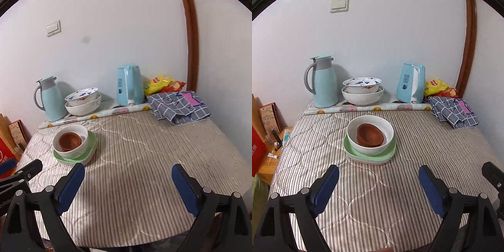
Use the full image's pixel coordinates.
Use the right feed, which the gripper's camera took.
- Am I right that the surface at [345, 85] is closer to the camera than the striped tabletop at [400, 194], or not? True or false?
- false
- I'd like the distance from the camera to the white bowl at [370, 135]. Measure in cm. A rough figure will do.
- 31 centimetres
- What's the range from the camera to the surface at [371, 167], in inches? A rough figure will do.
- 12 inches
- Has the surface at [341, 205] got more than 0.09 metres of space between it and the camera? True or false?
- true
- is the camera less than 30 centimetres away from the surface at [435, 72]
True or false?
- false
